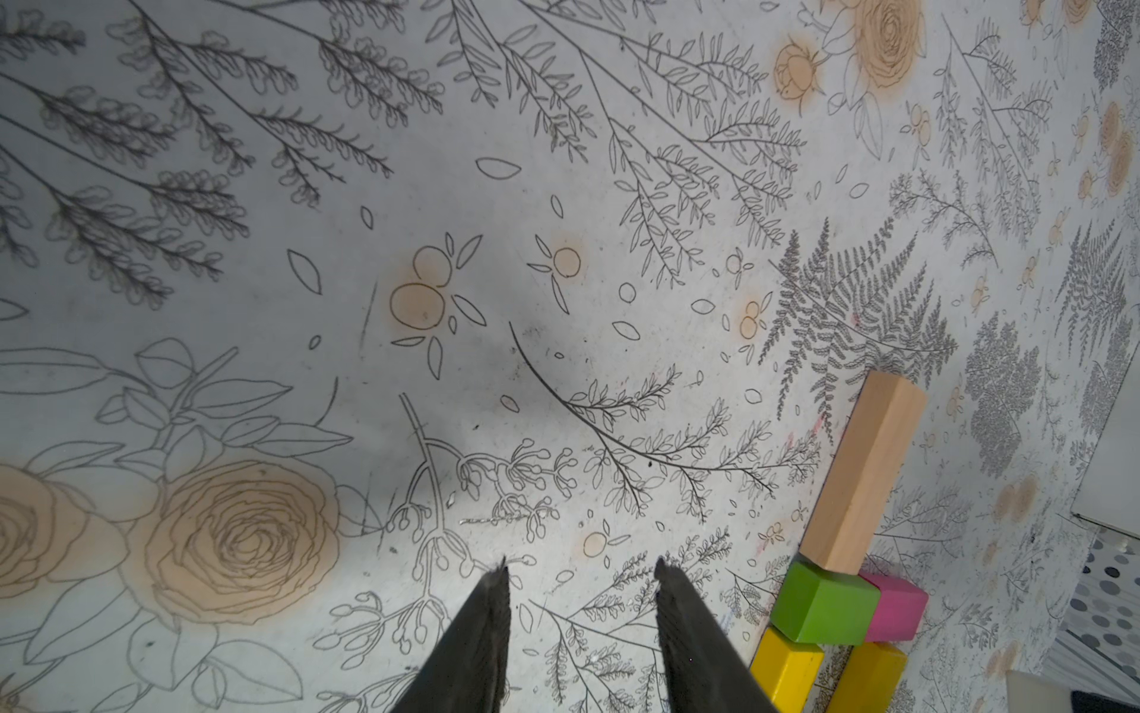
Grasp planning: width of the tan block seen at (864, 475)? Roughly is fine. Answer: 3 cm
Distance of the tan block seen at (864, 475) from the lens? Roughly is fine. Answer: 18 cm
Whats the length of the tan block seen at (864, 475)
Roughly is fine. Answer: 9 cm
